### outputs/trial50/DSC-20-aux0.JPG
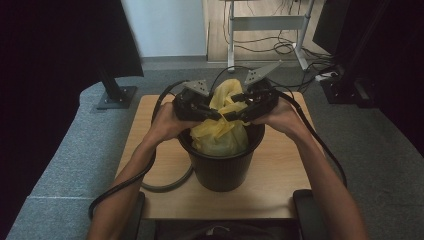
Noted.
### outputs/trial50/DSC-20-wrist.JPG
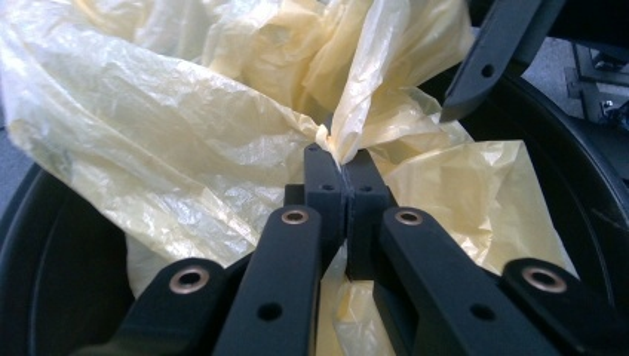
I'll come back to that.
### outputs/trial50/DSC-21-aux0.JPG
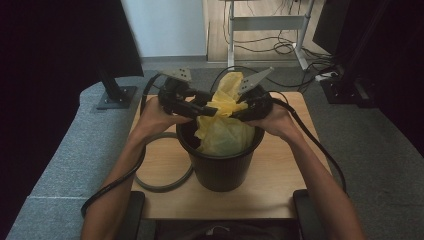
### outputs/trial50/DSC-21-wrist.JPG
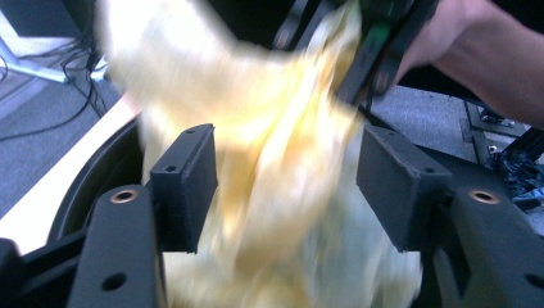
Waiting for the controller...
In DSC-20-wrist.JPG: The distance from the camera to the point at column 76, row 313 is 13 centimeters.
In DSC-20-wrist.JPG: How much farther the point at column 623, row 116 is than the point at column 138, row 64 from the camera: 113 centimeters.
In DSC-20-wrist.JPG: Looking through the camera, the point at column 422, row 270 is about 6 centimeters away.
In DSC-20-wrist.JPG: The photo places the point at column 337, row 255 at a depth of 9 centimeters.
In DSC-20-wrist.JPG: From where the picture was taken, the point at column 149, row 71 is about 12 centimeters away.
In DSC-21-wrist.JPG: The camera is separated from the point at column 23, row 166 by 122 centimeters.
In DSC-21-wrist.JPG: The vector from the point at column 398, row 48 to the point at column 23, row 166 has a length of 159 centimeters.
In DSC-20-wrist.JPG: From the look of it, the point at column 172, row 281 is 6 centimeters from the camera.
